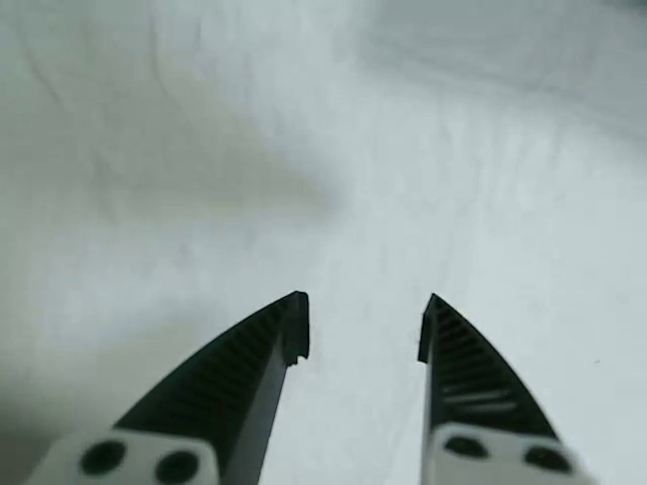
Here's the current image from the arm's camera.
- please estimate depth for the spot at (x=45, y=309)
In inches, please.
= 6.4
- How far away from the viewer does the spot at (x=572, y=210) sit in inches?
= 6.8
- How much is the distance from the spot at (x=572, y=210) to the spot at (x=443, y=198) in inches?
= 2.0
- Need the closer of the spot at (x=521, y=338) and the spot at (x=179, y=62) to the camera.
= spot at (x=179, y=62)
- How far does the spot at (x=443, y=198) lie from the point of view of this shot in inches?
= 6.6
